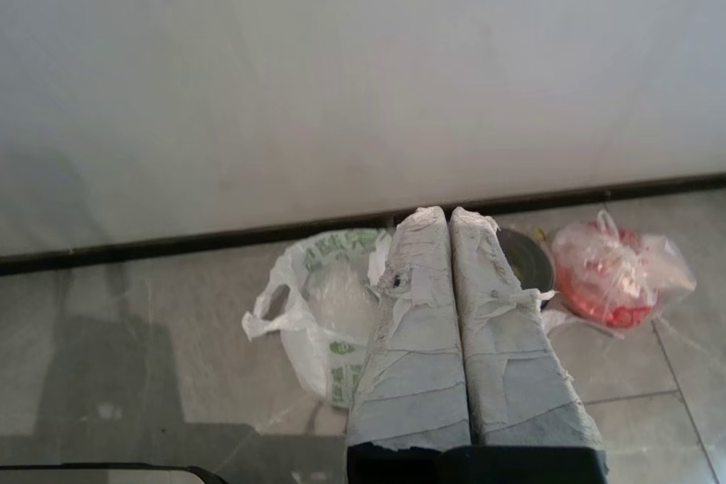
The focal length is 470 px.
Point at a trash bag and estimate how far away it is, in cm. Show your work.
Pixel: (625, 276)
Endpoints: (563, 296), (670, 240)
Span in the image = √((670 - 563)² + (296 - 240)²) = 121 px
True span ≈ 19.3 cm
Distance = focal length · true span / span in the image = 470 · 19.3 / 121 = 75.0 cm
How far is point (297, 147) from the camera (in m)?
0.69
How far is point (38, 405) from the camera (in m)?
0.74
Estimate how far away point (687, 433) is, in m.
0.70
